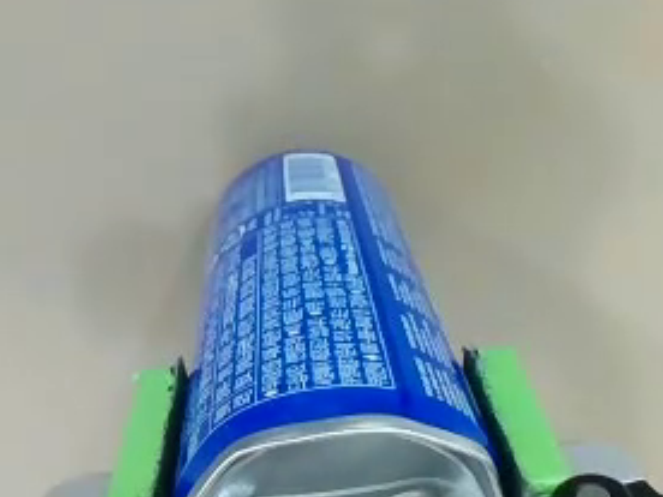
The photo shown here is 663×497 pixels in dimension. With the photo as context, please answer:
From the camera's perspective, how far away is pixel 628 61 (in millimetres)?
237

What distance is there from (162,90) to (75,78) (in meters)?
0.025

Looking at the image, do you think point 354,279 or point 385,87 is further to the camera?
point 385,87

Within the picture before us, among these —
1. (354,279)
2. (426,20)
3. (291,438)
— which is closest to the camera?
(291,438)

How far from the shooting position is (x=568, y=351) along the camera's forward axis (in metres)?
0.256

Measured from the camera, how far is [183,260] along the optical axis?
248 millimetres

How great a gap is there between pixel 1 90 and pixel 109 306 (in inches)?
2.77

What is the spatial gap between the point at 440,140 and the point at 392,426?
0.144 metres

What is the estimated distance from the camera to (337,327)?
131 mm

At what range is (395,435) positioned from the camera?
0.109 metres

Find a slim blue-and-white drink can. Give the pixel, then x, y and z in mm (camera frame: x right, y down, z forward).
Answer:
(332, 445), at (0, 25, 109)

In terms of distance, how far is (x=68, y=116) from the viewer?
0.238m

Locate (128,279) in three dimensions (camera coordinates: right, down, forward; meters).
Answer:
(-0.059, 0.010, 0.249)

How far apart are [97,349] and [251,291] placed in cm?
11.8

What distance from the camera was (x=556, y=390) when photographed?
0.850ft

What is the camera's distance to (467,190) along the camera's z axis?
24.4 centimetres

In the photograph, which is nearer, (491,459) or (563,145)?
(491,459)

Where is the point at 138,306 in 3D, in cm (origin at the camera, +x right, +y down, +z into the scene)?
(-5.6, 1.8, 25.1)
